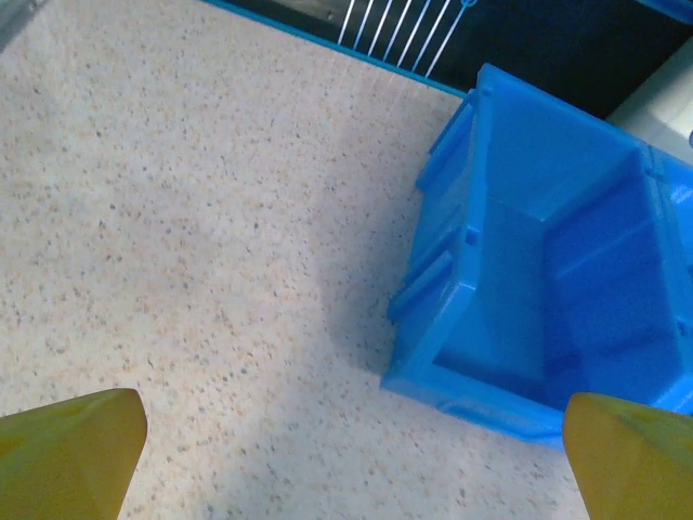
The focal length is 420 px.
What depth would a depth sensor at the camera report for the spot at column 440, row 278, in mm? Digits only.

240

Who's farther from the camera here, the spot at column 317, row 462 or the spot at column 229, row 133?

spot at column 229, row 133

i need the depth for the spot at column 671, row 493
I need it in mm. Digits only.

63

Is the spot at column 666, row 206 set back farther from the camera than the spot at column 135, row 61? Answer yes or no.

No

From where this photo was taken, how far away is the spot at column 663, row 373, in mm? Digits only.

240

